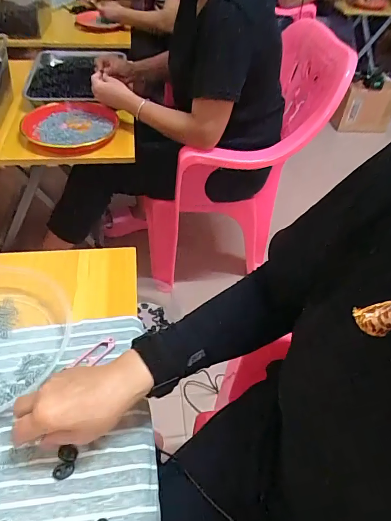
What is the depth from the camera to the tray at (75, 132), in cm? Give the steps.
Opposite edges: (19, 127), (118, 127)
Actual span parallel to the image plane ~ 23.3 cm
Apparent span = 118 - 19 = 99 px
Focal length ~ 380 px
Depth = focal length * actual span / apparent span = 380 * 23.3 / 99 = 89.4 cm
